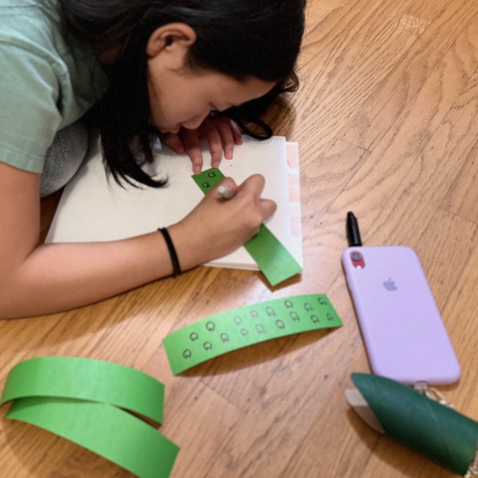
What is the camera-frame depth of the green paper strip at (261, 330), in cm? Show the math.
Opposite edges: (165, 352), (331, 302)
Physical span parallel to the image plane ≈ 21.3 cm
Span in the image = sqrt((331 - 165)^2 + (352 - 302)^2) = 173 px
Focal length ≈ 550 px
Distance = focal length * physical span / span in the image = 550 * 21.3 / 173 = 67.7 cm
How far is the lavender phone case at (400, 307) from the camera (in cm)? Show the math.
Opposite edges: (383, 245), (421, 382)
Physical span parallel to the image plane ≈ 17.6 cm
Span in the image = sqrt((421 - 383)^2 + (382 - 245)^2) = 142 px
Distance = focal length * physical span / span in the image = 550 * 17.6 / 142 = 68.2 cm
